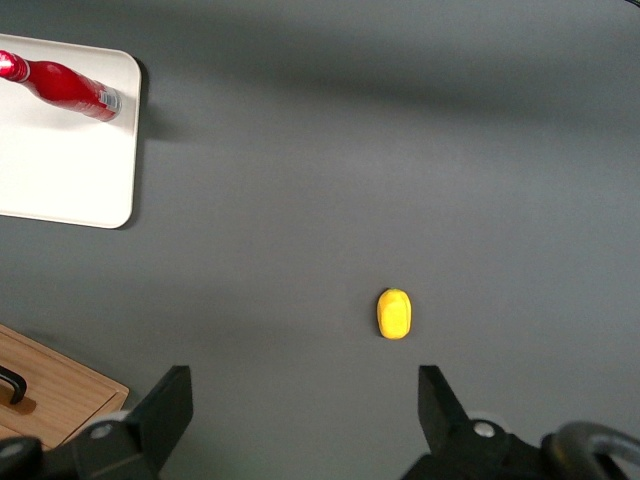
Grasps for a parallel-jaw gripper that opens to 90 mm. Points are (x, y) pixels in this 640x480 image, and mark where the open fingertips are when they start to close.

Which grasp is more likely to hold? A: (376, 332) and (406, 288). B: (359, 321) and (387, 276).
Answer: A

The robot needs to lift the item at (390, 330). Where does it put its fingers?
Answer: [[370, 310], [413, 310]]

